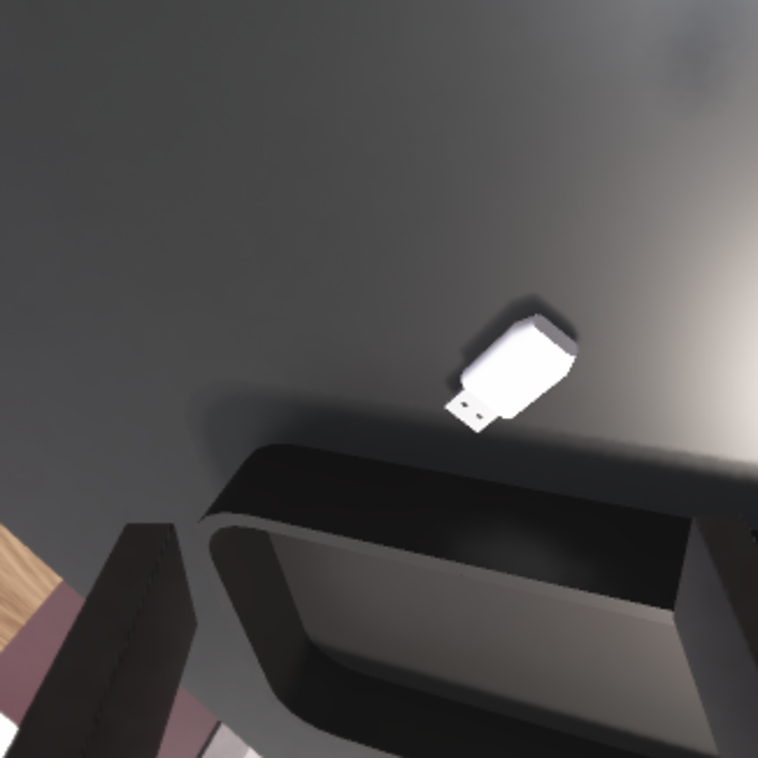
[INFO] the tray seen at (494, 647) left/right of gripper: right
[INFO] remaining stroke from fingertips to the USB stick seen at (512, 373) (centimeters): 9
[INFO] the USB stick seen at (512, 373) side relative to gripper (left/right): right
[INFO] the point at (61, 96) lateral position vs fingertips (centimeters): left by 10
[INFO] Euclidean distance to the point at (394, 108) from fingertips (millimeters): 106
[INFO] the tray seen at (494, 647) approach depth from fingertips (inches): 4
